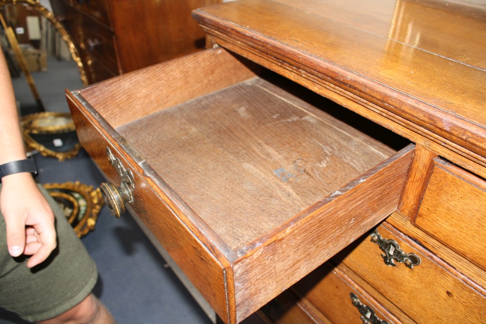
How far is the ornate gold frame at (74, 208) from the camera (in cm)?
146.0
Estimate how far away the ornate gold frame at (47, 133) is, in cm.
170.6
